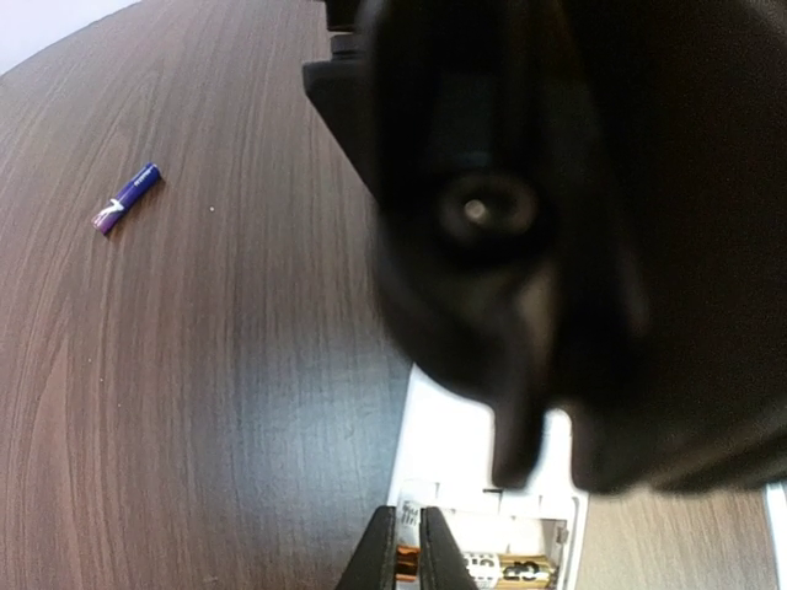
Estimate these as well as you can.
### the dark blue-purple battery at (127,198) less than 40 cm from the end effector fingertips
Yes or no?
Yes

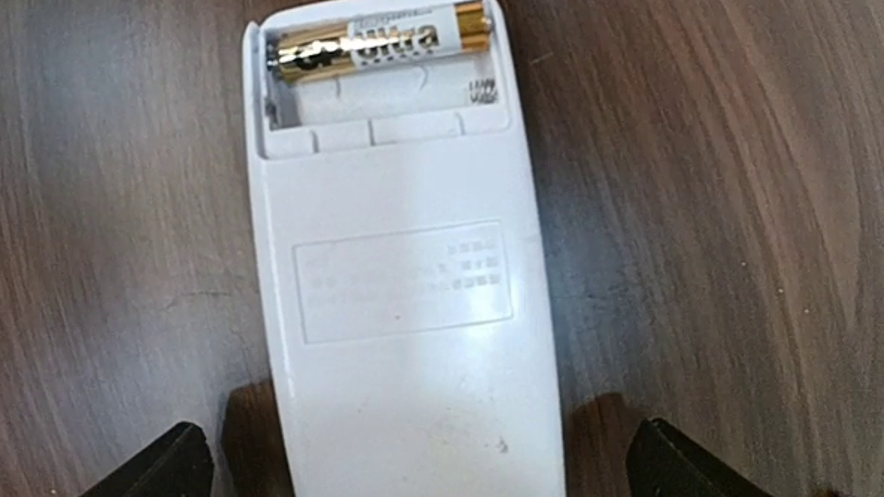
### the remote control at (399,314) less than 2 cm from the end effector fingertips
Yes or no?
No

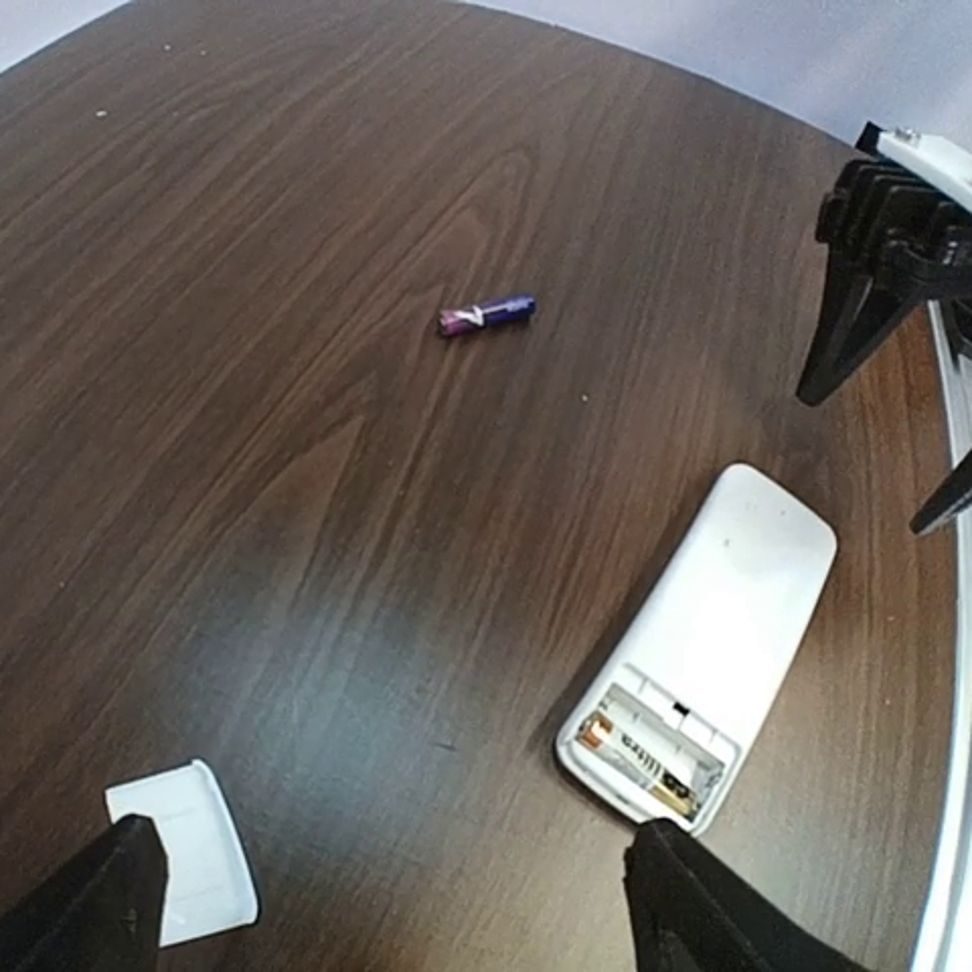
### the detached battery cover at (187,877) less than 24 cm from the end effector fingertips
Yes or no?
Yes

